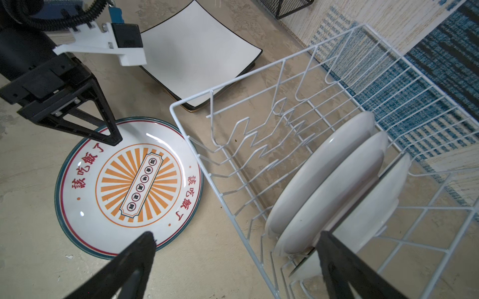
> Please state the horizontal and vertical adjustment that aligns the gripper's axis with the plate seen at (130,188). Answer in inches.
6.7 left; 3.6 down
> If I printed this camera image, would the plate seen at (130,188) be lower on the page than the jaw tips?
no
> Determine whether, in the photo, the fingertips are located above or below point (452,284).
above
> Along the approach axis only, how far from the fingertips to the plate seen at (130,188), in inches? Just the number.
6.2
